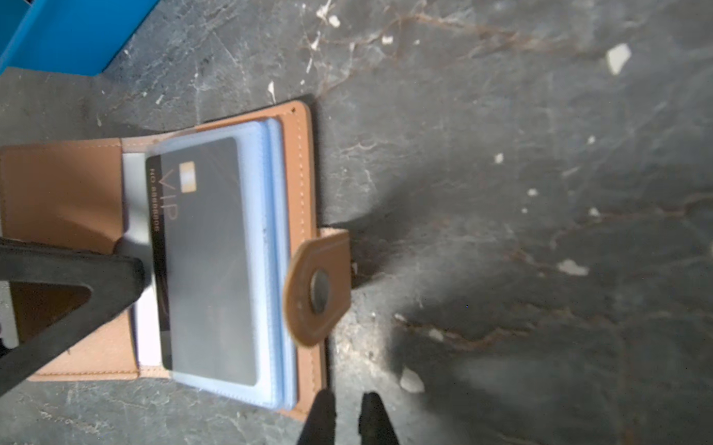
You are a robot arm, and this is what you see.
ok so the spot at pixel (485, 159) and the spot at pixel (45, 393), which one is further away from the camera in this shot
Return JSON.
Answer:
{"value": "spot at pixel (45, 393)"}
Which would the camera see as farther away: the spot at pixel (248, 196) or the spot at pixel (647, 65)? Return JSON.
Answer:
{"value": "spot at pixel (248, 196)"}
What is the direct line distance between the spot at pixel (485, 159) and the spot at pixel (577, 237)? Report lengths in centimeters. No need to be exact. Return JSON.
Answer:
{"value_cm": 3}
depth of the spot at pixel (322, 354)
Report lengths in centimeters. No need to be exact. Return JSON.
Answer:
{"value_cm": 12}
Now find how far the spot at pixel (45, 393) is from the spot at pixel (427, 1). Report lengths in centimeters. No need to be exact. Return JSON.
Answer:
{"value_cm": 31}
